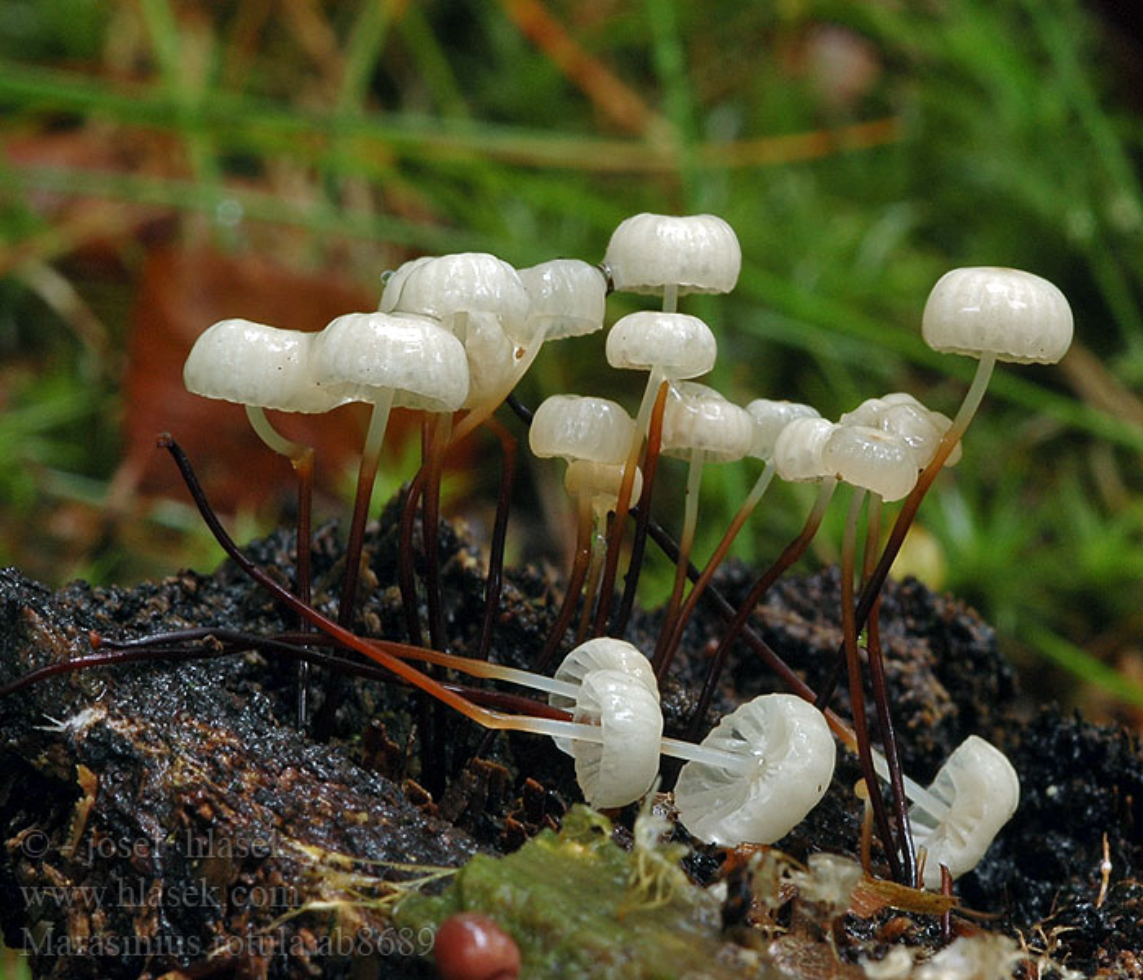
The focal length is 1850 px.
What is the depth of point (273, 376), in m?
0.089
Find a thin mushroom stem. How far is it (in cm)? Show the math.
Pixel: (858, 686)
Edge pixels: (854, 487), (893, 879)
Size in pixels = √((893 − 854)² + (879 − 487)²) = 394 px
Real size ≈ 2.1 cm
Distance from the camera = focal length × real size / size in pixels = 1850 × 2.1 / 394 = 9.9 cm
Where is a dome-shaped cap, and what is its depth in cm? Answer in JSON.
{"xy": [257, 368], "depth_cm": 8.9}
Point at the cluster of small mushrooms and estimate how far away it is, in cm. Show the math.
Pixel: (609, 476)
Edge pixels: (217, 325), (1014, 776)
Size in pixels = √((1014 − 217)² + (776 − 325)²) = 916 px
Real size ≈ 4.6 cm
Distance from the camera = focal length × real size / size in pixels = 1850 × 4.6 / 916 = 9.3 cm
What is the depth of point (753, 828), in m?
0.090
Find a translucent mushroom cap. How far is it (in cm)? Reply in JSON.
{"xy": [763, 775], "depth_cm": 9.0}
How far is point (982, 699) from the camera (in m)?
0.116
